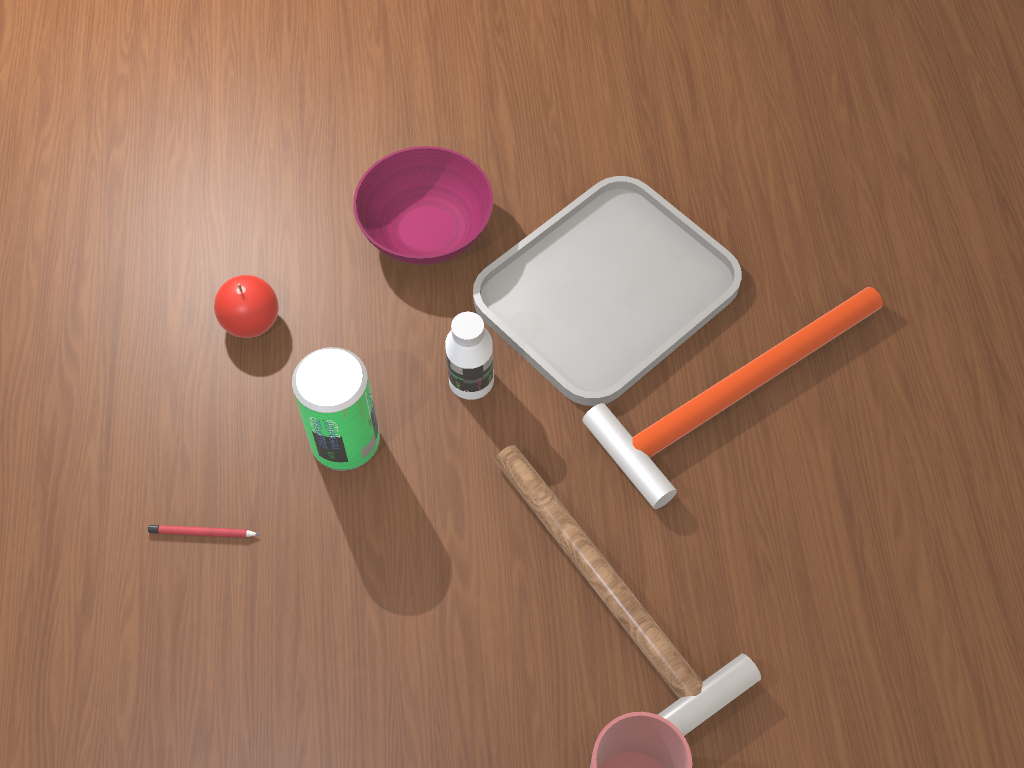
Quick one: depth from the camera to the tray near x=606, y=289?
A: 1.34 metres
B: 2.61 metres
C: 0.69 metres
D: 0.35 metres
A
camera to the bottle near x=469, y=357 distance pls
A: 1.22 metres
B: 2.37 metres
A
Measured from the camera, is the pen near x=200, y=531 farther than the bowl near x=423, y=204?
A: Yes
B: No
B
